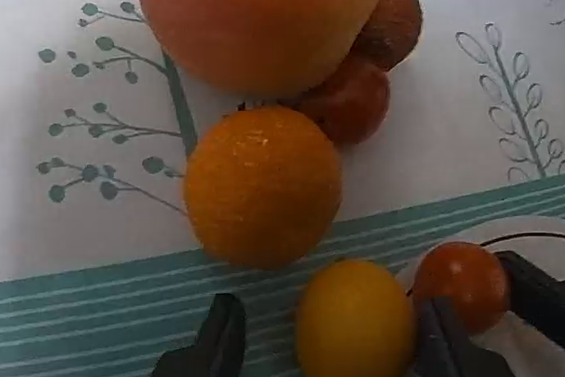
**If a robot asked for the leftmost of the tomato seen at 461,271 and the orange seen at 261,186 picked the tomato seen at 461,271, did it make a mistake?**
yes

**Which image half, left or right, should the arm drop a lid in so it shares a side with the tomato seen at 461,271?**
right

